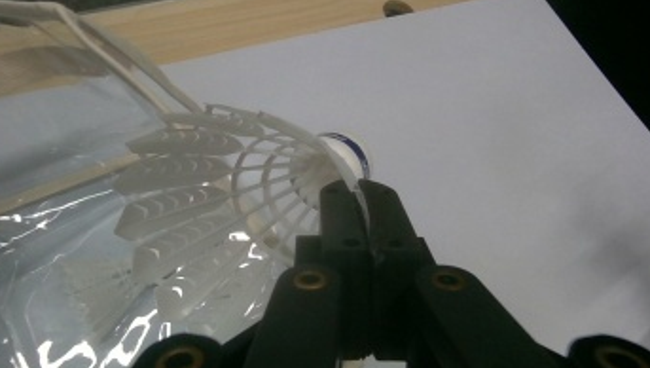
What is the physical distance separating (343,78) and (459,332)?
0.441 meters

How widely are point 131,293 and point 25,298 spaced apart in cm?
7.7

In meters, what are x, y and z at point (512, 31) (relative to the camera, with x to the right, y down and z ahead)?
(0.269, -0.219, 0.596)

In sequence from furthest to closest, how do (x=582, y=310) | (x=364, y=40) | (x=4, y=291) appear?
(x=364, y=40) → (x=582, y=310) → (x=4, y=291)

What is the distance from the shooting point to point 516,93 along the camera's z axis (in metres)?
0.548

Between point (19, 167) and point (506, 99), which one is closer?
point (19, 167)

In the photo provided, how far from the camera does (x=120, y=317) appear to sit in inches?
12.44

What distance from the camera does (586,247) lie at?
478mm

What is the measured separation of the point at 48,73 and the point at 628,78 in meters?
0.784

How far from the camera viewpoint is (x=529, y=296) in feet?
1.414

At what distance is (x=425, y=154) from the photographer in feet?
1.528

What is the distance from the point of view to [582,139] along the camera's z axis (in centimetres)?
54.7

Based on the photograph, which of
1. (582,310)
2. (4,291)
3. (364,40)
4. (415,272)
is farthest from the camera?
(364,40)

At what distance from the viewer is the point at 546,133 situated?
0.534 meters

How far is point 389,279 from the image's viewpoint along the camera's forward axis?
0.079 meters

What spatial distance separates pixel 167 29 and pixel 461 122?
1.180 feet

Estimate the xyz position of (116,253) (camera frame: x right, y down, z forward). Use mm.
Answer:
(-174, 58, 336)

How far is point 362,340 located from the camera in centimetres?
8.0

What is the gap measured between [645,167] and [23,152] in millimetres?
721

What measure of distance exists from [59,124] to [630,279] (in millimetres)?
623

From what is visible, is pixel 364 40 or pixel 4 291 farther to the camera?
pixel 364 40

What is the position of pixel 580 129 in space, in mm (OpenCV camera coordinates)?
(341, -72, 554)

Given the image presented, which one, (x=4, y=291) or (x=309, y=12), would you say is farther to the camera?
(x=309, y=12)
